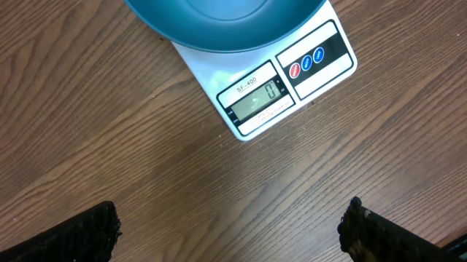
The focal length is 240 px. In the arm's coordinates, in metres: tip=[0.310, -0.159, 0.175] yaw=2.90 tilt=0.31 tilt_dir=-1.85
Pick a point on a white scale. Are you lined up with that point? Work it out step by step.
White scale: pixel (261, 82)
Spot straight below the gripper: (231, 137)
Gap right in the picture: about 0.030 m
Gap up in the picture: about 0.062 m
Picture right, in the arm's axes = (cos(yaw), sin(yaw)) = (cos(2.90), sin(2.90)) = (-0.971, 0.239)
Picture up, in the arm's axes = (-sin(yaw), cos(yaw)) = (-0.239, -0.971)
Move = gap right * picture right + gap up * picture up = 0.030 * (-0.971, 0.239) + 0.062 * (-0.239, -0.971) = (-0.044, -0.053) m
New position = tip + move = (0.310, -0.159) + (-0.044, -0.053) = (0.266, -0.212) m
Length of the move = sqrt((-0.044)^2 + (-0.053)^2) = 0.069 m
Lined up (within 0.02 m)? 0.069 >= 0.02, so no
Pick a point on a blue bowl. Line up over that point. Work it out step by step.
Blue bowl: pixel (213, 25)
Spot straight below the gripper: (231, 137)
Gap right in the picture: about -0.019 m
Gap up in the picture: about 0.114 m
Picture right, in the arm's axes = (cos(yaw), sin(yaw)) = (cos(2.90), sin(2.90)) = (-0.971, 0.239)
Picture up, in the arm's axes = (-sin(yaw), cos(yaw)) = (-0.239, -0.971)
Move = gap right * picture right + gap up * picture up = -0.019 * (-0.971, 0.239) + 0.114 * (-0.239, -0.971) = (-0.009, -0.115) m
New position = tip + move = (0.310, -0.159) + (-0.009, -0.115) = (0.301, -0.274) m
Length of the move = sqrt((-0.009)^2 + (-0.115)^2) = 0.115 m
Lined up before the move (within 0.02 m)? 0.115 >= 0.02, so no
